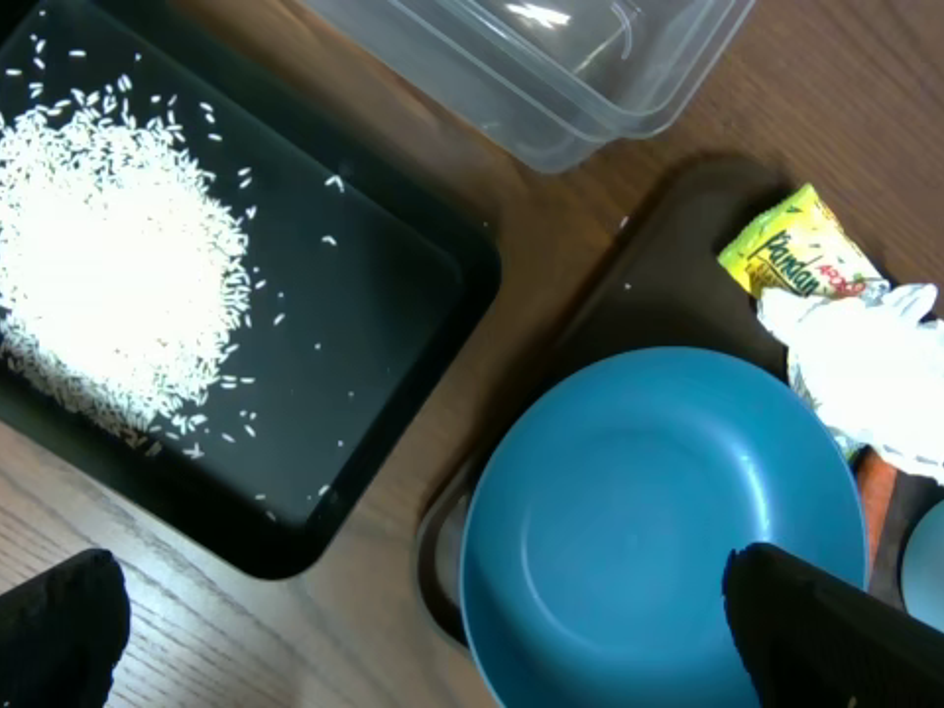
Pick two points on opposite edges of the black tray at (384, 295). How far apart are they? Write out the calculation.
Actual size ≈ 20.4 cm
Edges: (9, 424), (249, 64)
Size in the image = sqrt((249 - 9)^2 + (424 - 64)^2) = 433 px
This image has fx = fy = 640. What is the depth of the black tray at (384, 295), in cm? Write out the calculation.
Depth = focal length * actual size / size in the image = 640 * 20.4 / 433 = 30.2 cm
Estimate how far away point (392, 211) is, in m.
0.326
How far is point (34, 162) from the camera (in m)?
0.303
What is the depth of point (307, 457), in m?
0.318
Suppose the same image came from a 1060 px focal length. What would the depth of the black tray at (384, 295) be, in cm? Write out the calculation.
Depth = focal length * actual size / size in the image = 1060 * 20.4 / 433 = 49.9 cm
